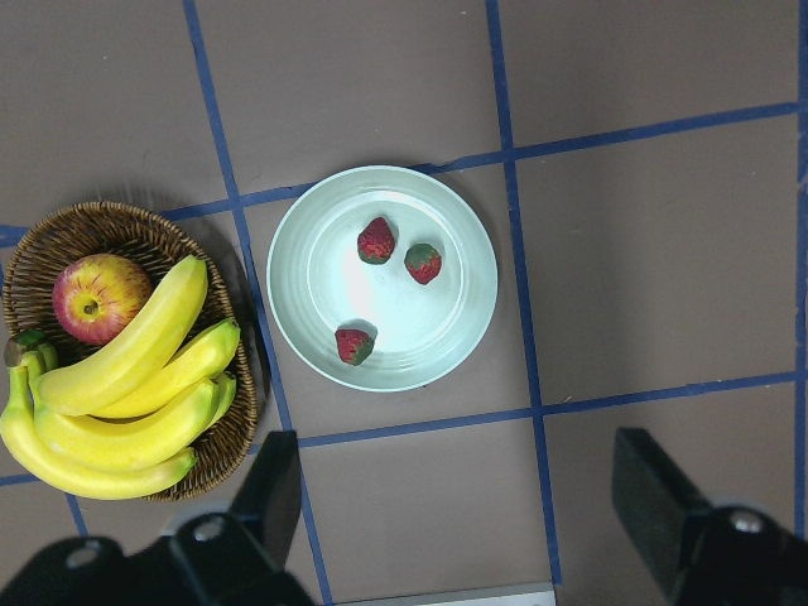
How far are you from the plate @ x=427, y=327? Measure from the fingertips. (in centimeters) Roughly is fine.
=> 37 cm
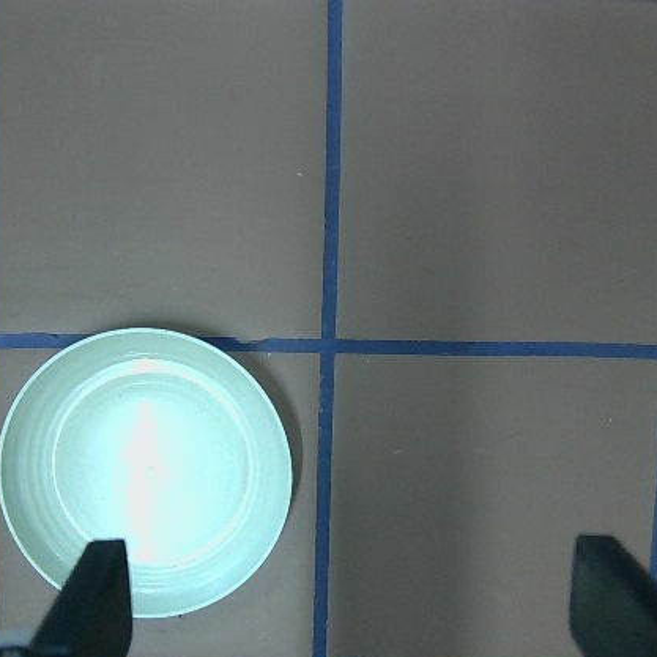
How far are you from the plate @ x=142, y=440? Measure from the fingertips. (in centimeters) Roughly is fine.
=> 37 cm
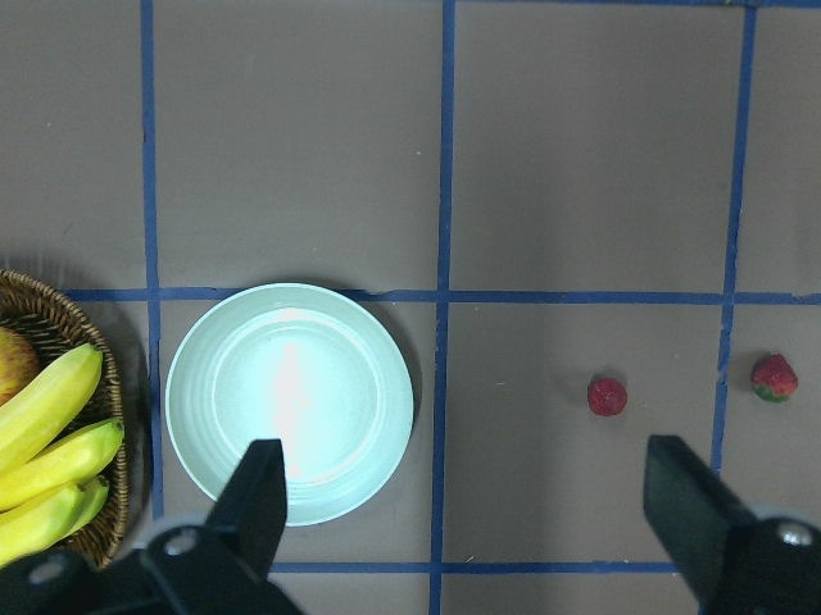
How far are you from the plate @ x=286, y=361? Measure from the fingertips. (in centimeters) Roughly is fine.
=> 36 cm
